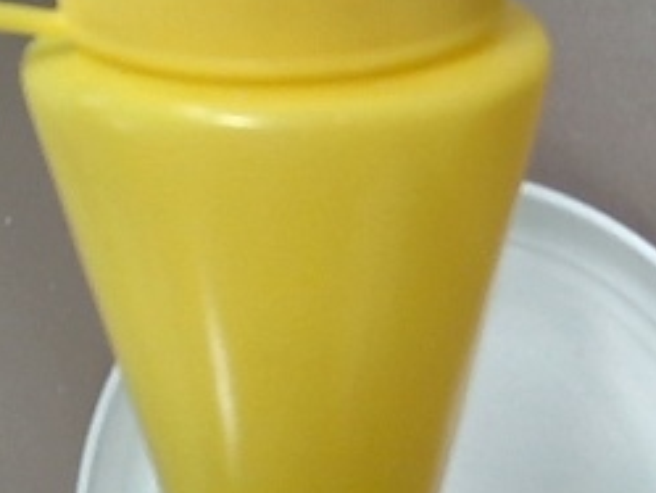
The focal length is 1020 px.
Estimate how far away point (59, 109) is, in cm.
8.4
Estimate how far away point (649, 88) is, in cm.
27.2
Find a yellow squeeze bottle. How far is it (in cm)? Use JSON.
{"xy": [285, 96], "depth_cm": 8.0}
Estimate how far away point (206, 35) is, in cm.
7.9
